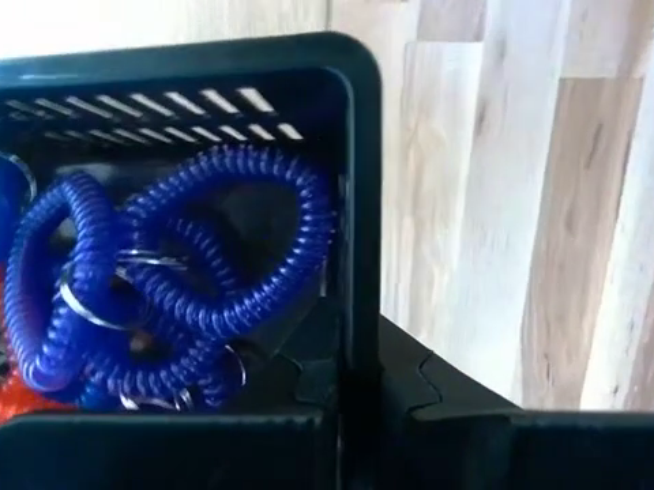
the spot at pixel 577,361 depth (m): 0.29
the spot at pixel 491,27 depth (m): 0.26
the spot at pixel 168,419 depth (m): 0.03
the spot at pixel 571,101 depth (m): 0.26
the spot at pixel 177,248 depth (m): 0.13
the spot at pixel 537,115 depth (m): 0.26
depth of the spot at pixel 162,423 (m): 0.03
